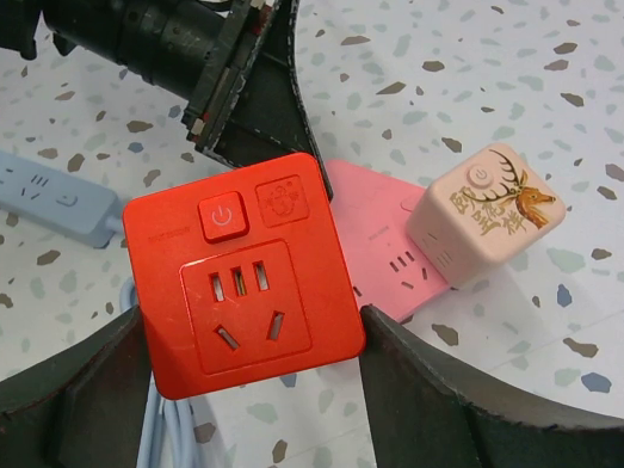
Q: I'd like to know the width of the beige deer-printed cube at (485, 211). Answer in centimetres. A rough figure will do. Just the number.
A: 7
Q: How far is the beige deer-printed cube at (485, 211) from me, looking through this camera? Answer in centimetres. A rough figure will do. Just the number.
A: 24
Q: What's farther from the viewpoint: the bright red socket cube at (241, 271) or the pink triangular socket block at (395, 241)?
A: pink triangular socket block
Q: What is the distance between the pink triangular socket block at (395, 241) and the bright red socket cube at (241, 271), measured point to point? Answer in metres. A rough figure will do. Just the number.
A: 0.20
